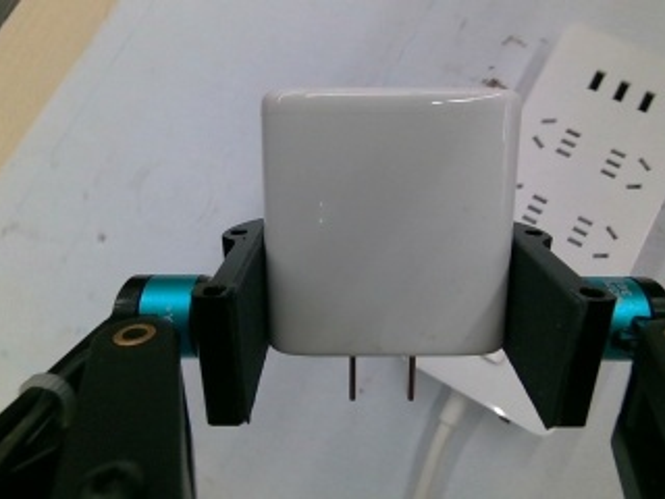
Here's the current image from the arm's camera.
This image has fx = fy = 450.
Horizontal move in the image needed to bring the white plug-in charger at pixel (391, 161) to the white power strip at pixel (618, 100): right.
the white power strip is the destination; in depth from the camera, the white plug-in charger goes farther
